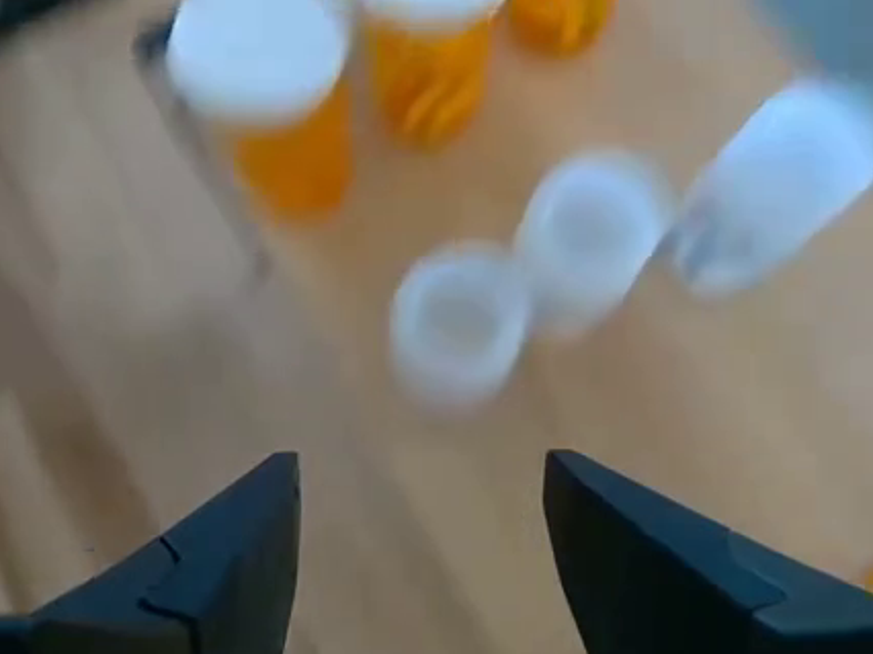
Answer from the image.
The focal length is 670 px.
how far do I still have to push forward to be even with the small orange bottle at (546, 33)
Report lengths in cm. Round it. 15 centimetres
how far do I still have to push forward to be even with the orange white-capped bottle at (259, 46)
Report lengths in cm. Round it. 9 centimetres
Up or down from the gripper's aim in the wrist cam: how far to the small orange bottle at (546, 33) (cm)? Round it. Up: 8 centimetres
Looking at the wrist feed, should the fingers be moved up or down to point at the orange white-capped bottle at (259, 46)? Up
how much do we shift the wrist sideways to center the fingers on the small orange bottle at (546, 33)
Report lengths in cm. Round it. Right: 5 centimetres
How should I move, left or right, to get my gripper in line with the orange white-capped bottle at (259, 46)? Left
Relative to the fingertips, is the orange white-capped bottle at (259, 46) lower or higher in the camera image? Higher
